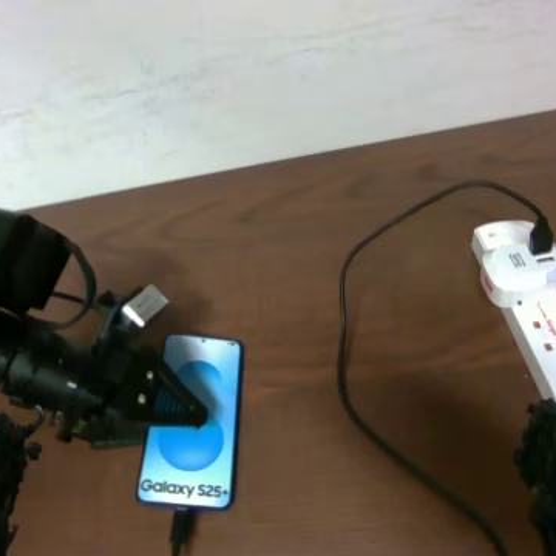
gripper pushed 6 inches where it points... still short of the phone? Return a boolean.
True

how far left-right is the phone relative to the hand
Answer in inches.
It comes to 2.4 inches left.

